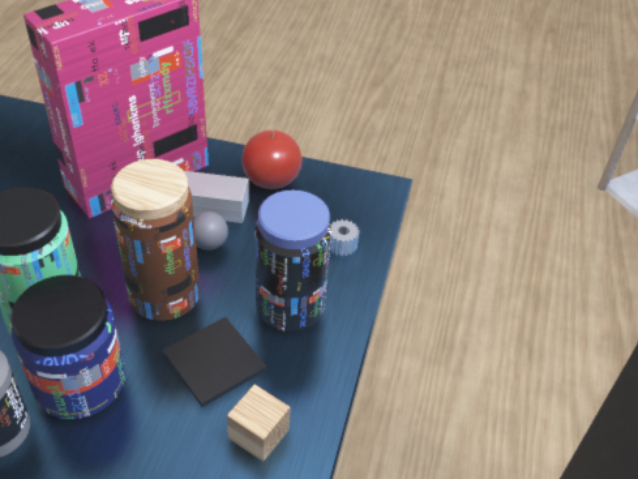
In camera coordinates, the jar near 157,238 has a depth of 67 centimetres.
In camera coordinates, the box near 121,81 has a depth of 76 centimetres.
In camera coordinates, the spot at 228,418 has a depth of 65 centimetres.
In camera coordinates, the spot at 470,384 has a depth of 157 centimetres.
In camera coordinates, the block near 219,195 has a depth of 83 centimetres.
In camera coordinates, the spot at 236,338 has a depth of 74 centimetres.
